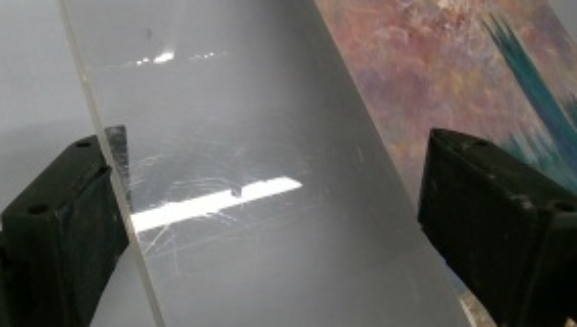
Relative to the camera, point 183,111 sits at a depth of 115 millimetres.
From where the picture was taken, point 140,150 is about 105 millimetres away.
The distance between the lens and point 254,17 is 142 millimetres.
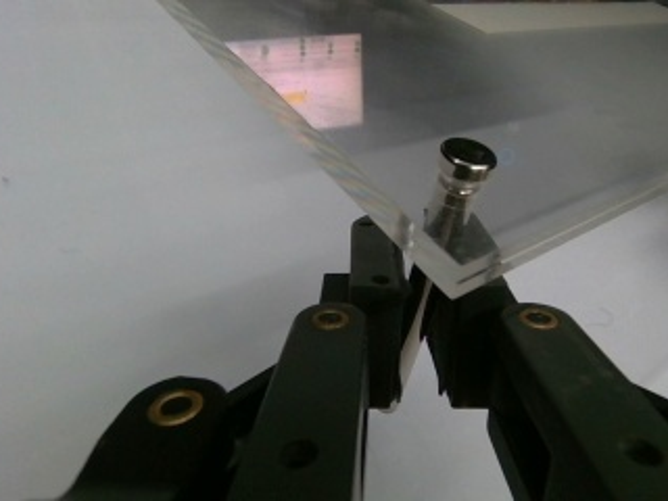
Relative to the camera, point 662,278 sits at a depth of 203 millimetres.
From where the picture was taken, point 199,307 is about 140 millimetres away.
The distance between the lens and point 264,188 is 172 millimetres.
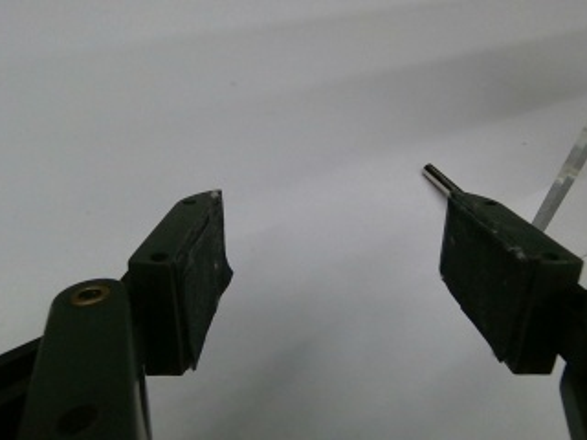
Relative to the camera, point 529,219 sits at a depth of 182 millimetres.
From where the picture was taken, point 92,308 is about 68 millimetres away.
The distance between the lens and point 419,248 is 166 millimetres.
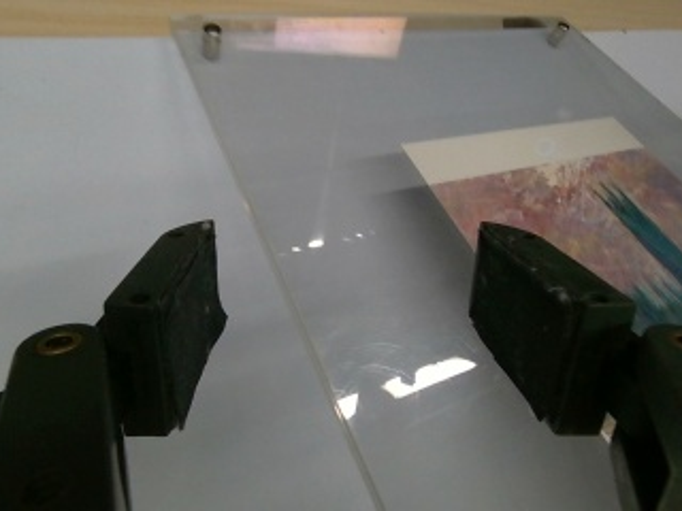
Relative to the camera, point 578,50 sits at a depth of 306 millimetres.
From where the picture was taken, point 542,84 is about 276 millimetres away.
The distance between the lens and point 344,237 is 184 millimetres.
